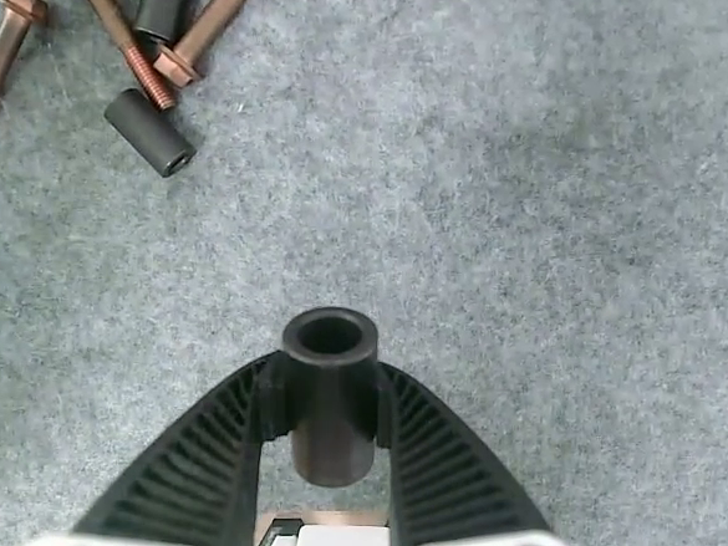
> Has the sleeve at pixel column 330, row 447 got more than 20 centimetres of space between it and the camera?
No
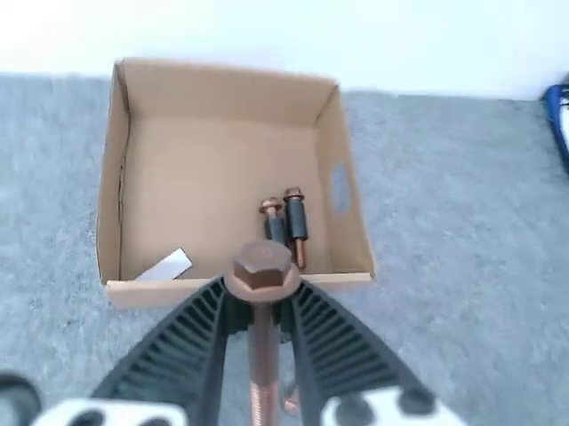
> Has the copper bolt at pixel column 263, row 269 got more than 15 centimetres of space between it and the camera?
No
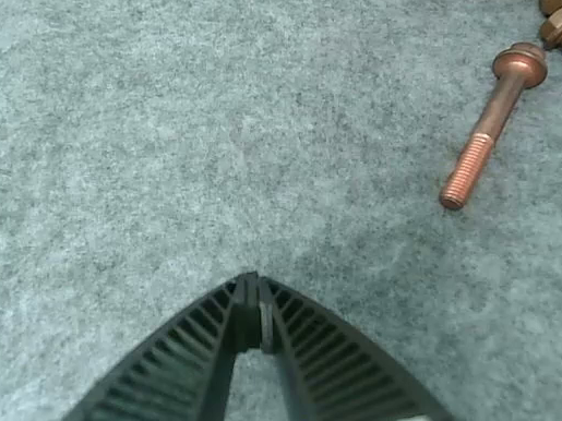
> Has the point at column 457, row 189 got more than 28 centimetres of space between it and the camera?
No
